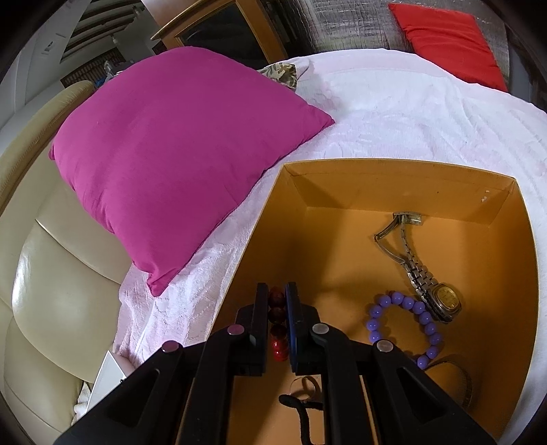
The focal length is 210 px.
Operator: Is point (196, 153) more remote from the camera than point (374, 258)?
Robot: yes
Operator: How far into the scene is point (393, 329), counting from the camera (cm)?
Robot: 12.1 cm
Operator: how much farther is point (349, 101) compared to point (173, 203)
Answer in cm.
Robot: 14.1 cm
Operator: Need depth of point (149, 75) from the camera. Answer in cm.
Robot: 20.7 cm
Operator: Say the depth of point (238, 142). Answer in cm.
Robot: 24.3 cm
